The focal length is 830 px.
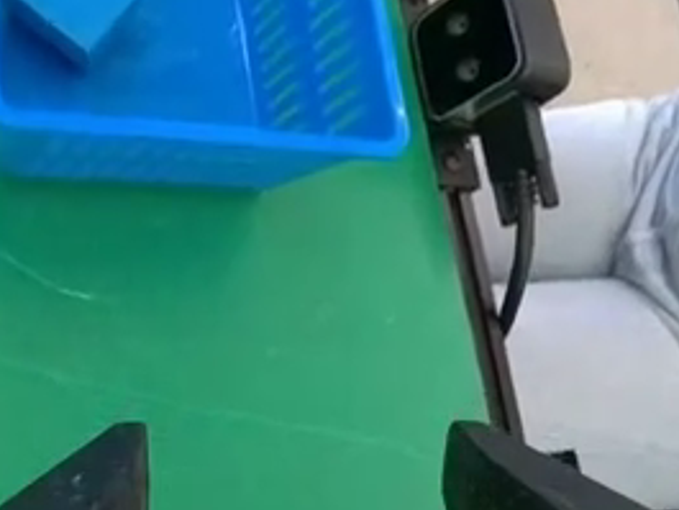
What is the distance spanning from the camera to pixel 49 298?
0.219 meters

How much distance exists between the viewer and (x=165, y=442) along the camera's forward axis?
0.733ft

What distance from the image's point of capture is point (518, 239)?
29.8 cm

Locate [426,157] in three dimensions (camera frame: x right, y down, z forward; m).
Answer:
(0.030, -0.034, 0.308)

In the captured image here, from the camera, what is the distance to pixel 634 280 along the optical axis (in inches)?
29.40

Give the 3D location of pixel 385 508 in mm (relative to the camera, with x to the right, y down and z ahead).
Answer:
(14, 79, 256)

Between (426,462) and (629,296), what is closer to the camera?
(426,462)

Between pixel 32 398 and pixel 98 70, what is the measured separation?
0.100 m

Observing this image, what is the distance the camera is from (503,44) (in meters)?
0.288

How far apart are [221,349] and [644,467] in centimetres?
55.9

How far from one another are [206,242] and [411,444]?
93 mm

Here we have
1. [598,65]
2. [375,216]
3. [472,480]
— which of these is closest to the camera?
[472,480]

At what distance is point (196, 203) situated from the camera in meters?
0.254

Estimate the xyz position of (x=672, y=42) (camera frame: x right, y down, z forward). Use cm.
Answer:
(65.8, -42.2, 181.8)

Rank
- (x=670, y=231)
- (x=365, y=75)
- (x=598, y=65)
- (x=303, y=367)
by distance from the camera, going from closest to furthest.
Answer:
(x=365, y=75) → (x=303, y=367) → (x=670, y=231) → (x=598, y=65)

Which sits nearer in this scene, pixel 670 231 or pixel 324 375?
pixel 324 375

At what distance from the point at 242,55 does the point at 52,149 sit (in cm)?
9.6

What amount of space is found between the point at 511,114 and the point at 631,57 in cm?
154.5

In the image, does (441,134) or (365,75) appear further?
(441,134)

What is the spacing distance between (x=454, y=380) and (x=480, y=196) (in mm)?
78

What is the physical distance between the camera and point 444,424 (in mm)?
279

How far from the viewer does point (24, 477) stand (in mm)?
199

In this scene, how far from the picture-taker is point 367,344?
10.65 inches
